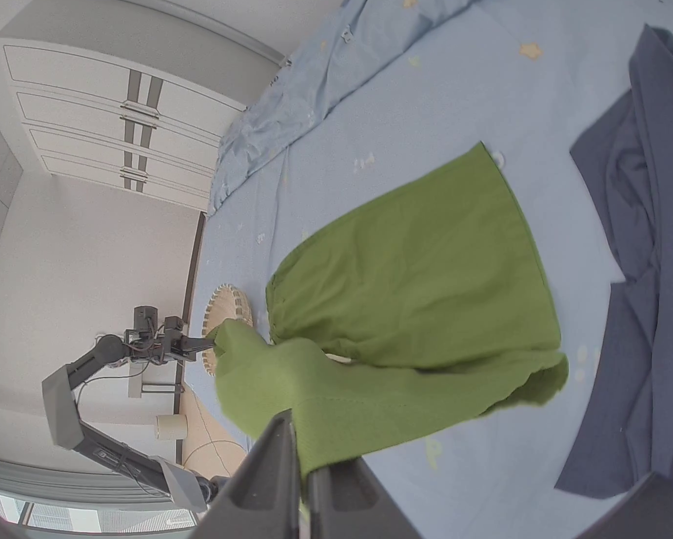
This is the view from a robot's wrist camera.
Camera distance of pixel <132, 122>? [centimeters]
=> Around 114.0 cm.
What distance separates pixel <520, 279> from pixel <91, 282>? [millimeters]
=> approx 3467 mm
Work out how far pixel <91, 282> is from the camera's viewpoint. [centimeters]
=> The depth is 206.2 cm.
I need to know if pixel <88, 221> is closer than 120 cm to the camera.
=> Nope
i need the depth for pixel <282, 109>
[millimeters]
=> Pixel <282, 109> sits about 690 mm away.
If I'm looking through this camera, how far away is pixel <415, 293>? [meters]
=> Around 0.333 m.
